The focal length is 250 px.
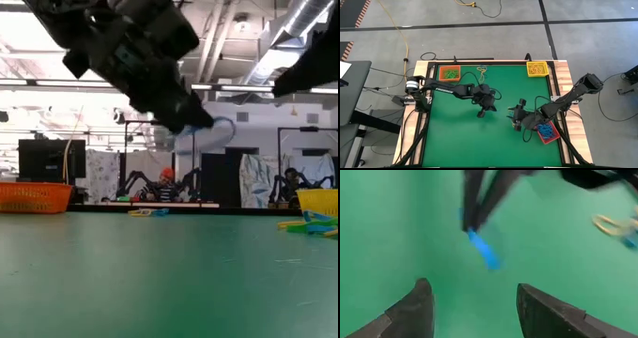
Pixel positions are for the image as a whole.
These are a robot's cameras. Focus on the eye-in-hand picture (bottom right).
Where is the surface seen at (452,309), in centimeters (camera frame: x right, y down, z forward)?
(-3.8, 5.6, 25.2)

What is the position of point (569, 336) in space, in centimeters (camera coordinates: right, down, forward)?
(2.2, 2.2, 7.2)

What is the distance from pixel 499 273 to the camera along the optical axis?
11.77 inches

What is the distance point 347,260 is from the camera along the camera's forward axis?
244 mm

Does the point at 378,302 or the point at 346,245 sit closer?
the point at 378,302

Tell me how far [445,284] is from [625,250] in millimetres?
283

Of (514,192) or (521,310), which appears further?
(514,192)

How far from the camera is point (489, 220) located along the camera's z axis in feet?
1.138

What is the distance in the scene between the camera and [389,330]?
0.061 m

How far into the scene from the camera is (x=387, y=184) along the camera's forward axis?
1.072 feet

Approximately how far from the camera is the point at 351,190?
11.80 inches

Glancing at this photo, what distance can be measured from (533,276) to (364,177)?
25.9 centimetres

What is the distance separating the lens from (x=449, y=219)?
12.79 inches

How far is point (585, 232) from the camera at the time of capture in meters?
0.397

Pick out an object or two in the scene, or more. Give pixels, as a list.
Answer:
- blue band (482,249)

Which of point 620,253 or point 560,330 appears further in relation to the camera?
point 620,253

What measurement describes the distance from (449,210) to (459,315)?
0.489ft

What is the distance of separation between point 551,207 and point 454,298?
23.3cm
